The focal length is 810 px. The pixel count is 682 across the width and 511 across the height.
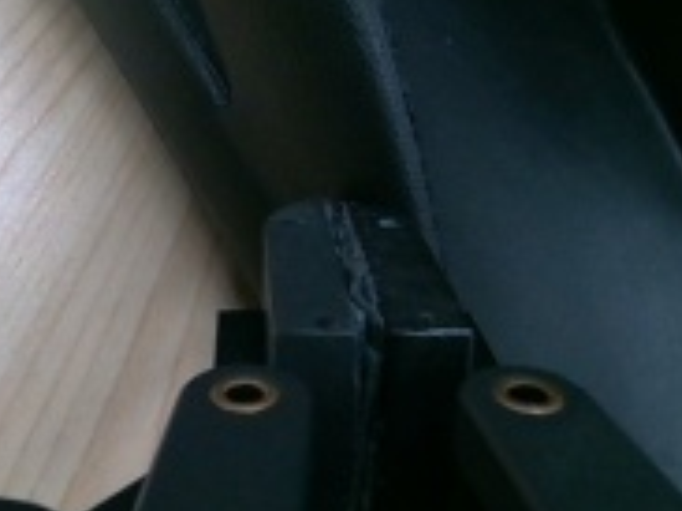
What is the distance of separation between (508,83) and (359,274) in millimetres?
100

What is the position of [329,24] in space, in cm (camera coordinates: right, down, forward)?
(-0.2, -2.6, 9.3)

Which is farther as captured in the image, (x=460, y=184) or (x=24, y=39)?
(x=460, y=184)

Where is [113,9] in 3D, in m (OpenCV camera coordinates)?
(-0.037, -0.039, 0.126)

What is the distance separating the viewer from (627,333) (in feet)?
0.529

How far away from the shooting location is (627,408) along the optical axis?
156 millimetres

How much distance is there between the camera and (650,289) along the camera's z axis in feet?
0.553

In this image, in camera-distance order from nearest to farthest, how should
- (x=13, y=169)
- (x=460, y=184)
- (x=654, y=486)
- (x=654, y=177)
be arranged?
(x=654, y=486) → (x=13, y=169) → (x=460, y=184) → (x=654, y=177)

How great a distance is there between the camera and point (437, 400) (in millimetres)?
79

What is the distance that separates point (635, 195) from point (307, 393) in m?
0.125

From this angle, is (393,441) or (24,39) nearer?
(393,441)

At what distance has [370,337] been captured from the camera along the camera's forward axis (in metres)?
0.080

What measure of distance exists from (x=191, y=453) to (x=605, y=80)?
151 millimetres

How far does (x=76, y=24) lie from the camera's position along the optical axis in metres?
0.136

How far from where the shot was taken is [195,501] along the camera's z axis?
5.9 centimetres

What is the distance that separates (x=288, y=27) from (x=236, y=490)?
56mm

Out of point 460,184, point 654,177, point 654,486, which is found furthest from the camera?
point 654,177

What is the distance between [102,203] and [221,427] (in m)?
0.072

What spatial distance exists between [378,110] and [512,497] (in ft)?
0.162

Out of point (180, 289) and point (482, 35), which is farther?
point (482, 35)

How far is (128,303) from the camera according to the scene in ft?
0.416

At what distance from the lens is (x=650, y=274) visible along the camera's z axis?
0.559ft

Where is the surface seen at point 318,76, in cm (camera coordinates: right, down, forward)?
(-0.3, -2.1, 9.6)
